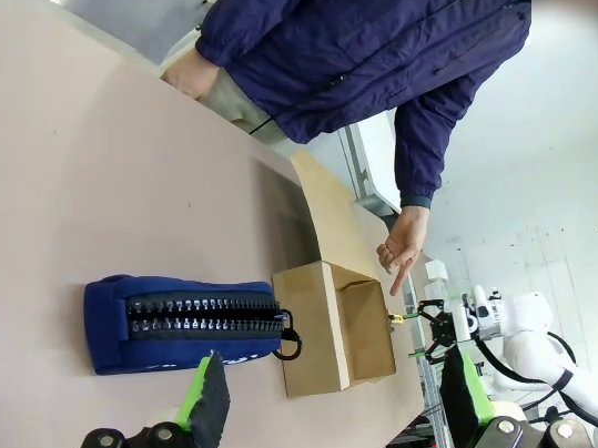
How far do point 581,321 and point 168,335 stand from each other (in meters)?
3.39

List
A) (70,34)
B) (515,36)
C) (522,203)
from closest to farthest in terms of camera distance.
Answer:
(70,34) < (515,36) < (522,203)

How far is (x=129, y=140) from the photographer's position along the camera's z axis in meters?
0.42

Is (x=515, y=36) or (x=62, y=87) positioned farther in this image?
(x=515, y=36)

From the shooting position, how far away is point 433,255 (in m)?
3.41

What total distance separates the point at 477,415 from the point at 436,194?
3605 mm

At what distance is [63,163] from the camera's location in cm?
33.7

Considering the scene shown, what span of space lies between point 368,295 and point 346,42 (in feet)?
1.50

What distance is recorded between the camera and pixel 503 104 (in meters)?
2.53

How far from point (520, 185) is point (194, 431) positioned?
3.62m

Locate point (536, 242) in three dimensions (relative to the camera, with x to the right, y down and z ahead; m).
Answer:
(1.997, 0.139, 2.982)

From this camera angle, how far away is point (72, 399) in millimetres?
272

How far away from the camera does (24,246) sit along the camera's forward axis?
0.28 m

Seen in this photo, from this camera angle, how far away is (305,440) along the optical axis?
0.53 meters

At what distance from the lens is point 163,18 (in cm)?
160.2

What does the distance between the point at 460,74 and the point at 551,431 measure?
30.37 inches

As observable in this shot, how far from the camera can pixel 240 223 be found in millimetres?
566

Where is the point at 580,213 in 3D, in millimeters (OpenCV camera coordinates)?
(2371, -112, 2813)

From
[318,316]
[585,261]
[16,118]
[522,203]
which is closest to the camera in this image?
[16,118]

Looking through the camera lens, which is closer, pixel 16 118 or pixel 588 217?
pixel 16 118

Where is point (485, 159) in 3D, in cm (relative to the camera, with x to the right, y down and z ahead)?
(154.2, -55.1, 307.1)

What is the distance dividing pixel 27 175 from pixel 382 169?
4.178 ft

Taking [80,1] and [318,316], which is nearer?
[318,316]
